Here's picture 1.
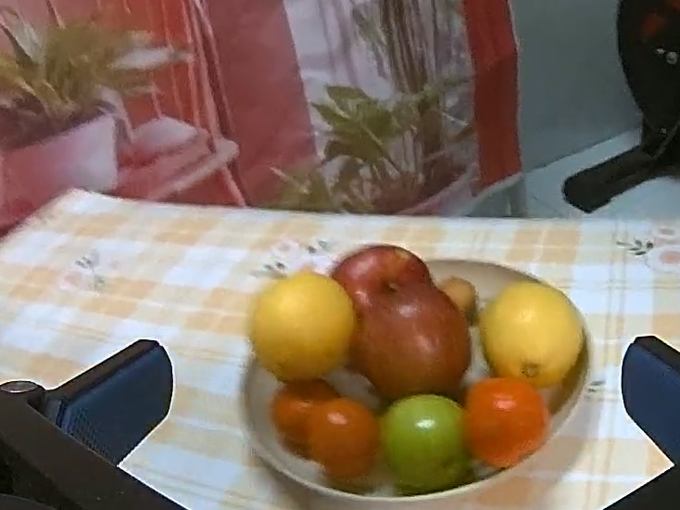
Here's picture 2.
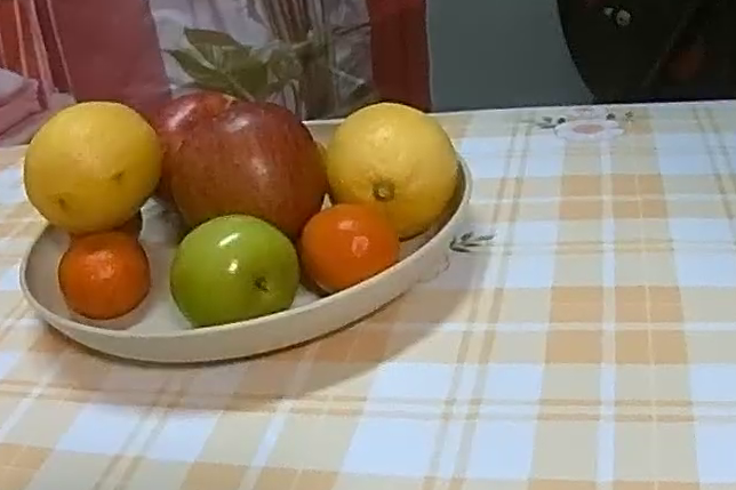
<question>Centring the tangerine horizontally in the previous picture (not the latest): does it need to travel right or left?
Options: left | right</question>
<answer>left</answer>
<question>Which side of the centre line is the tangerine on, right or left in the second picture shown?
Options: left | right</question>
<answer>left</answer>
